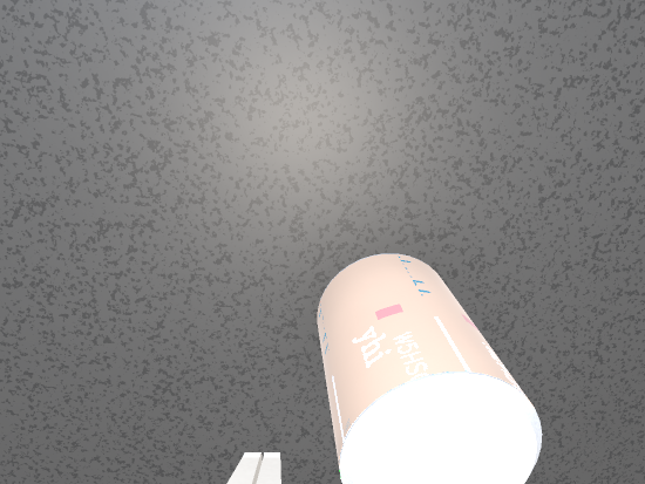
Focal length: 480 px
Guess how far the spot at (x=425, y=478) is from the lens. From the viewpoint of this photo, the spot at (x=425, y=478) is 167 mm away.
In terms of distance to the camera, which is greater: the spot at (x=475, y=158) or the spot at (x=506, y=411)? Of the two, the spot at (x=475, y=158) and the spot at (x=506, y=411), the farther is the spot at (x=475, y=158).
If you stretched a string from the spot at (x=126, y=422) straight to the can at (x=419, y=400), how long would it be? The vector from the spot at (x=126, y=422) to the can at (x=419, y=400) has a length of 202 mm.
